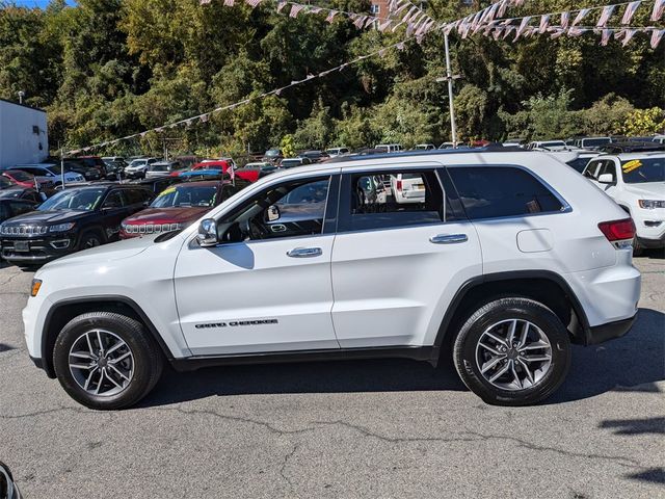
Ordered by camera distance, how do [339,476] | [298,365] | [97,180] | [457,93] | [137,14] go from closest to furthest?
[339,476]
[298,365]
[97,180]
[457,93]
[137,14]

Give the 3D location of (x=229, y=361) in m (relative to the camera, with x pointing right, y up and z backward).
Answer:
(-0.78, -0.84, -4.25)

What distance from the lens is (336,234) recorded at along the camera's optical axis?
4164 millimetres

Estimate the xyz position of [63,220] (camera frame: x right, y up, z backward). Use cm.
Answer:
(-485, 52, -1016)

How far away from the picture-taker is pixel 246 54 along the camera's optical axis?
54.2m

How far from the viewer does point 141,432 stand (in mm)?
3951

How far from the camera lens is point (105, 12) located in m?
62.9

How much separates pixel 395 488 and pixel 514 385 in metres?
1.40

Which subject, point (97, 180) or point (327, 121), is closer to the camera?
point (97, 180)

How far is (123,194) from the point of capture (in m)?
11.9

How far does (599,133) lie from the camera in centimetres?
4106

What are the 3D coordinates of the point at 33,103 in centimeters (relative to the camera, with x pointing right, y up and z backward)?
(-3056, 1494, -5753)

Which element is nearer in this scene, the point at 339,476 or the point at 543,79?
the point at 339,476

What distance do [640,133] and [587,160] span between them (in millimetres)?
30430

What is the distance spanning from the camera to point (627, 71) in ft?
145

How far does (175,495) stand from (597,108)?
46.0m

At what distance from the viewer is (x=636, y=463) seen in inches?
131

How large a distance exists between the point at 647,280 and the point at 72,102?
60792mm

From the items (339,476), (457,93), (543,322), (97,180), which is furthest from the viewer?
(457,93)

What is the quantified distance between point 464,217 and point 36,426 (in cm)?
351

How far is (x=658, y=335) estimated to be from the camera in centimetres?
560

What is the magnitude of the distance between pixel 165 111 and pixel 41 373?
164 feet

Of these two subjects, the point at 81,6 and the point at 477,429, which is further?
the point at 81,6
